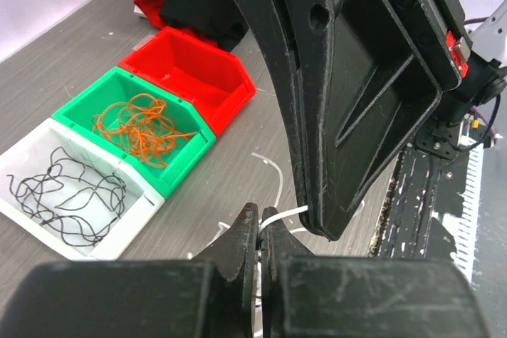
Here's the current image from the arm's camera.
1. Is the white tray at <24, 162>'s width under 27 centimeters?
yep
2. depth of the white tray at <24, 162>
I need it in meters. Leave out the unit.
0.382
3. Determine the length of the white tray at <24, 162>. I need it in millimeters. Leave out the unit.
186
